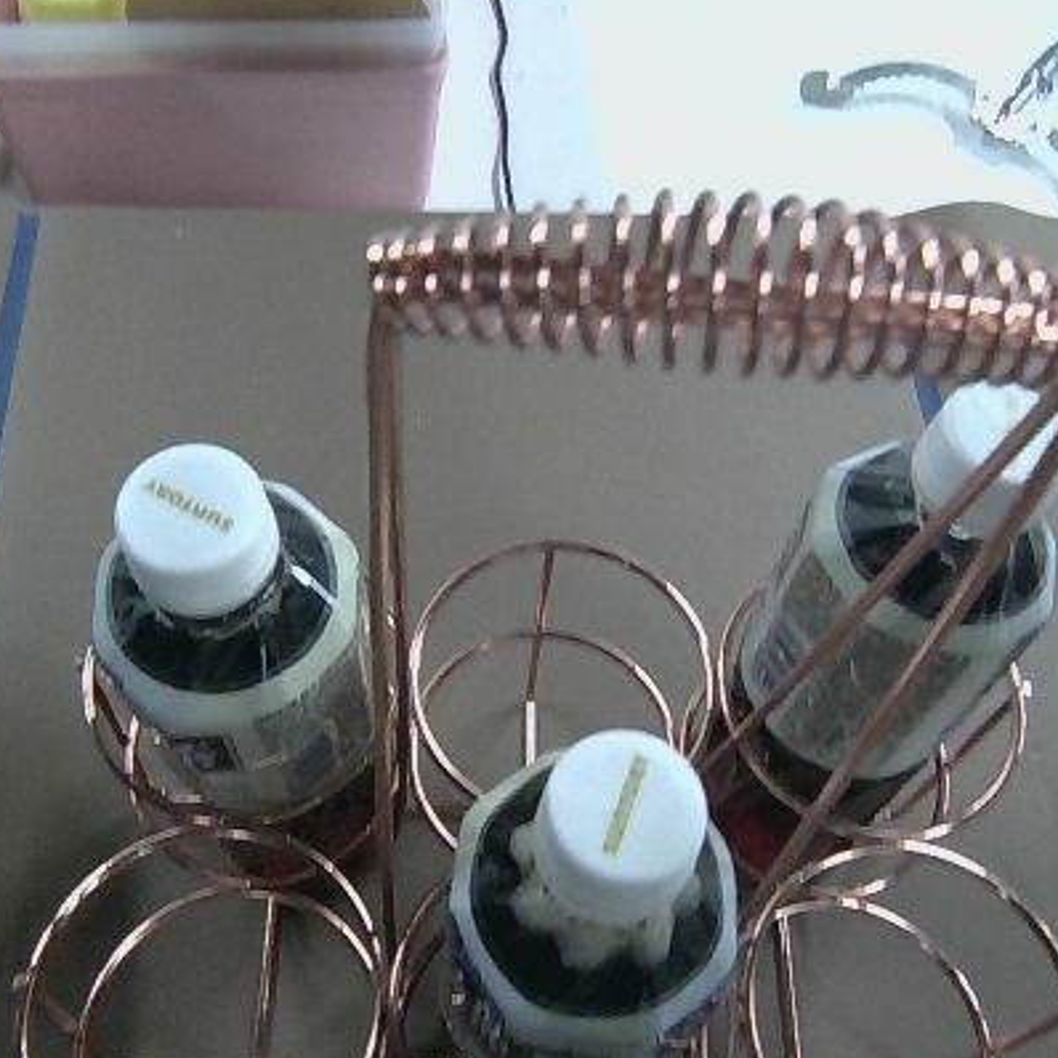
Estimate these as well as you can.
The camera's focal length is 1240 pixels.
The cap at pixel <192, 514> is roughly 0.029 m across.
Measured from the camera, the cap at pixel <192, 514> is 0.244 m away.
